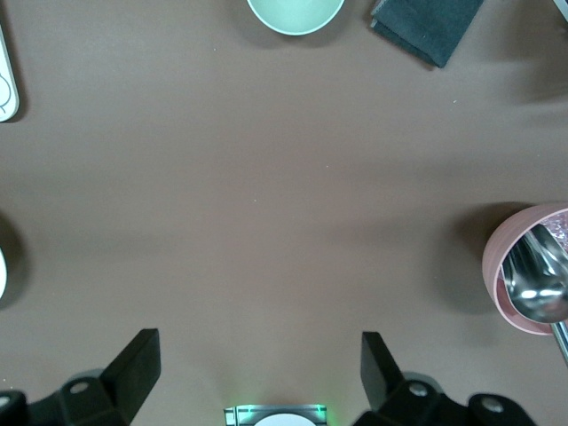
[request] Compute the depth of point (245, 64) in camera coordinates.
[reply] 45.7 cm.
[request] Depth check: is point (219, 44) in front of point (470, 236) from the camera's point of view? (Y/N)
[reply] Y.
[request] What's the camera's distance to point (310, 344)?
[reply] 60.8 cm.
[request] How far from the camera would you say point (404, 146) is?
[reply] 49.6 cm.
